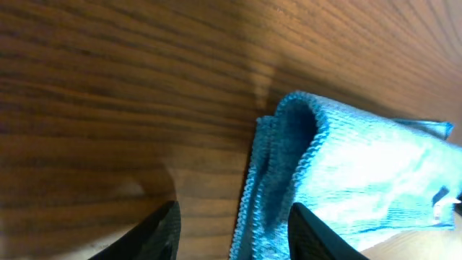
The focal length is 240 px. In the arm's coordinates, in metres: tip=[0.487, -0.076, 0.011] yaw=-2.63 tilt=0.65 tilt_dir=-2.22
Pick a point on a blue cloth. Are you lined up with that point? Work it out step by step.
Blue cloth: at (356, 163)
Spot straight below the gripper: (209, 195)
Error right in the image ~ 0.088 m
Error up in the image ~ 0.005 m
Image right, in the arm's axes = (cos(yaw), sin(yaw)) = (cos(-2.63), sin(-2.63)) = (-0.872, -0.490)
Image up, in the arm's axes = (-sin(yaw), cos(yaw)) = (0.490, -0.872)
Move = error right * image right + error up * image up = 0.088 * (-0.872, -0.490) + 0.005 * (0.490, -0.872) = (-0.074, -0.047) m
New position = tip + move = (0.487, -0.076) + (-0.074, -0.047) = (0.413, -0.123) m
Length of the move = sqrt((-0.074)**2 + (-0.047)**2) = 0.088 m
Lined up (within 0.02 m)? 0.088 >= 0.02, so no
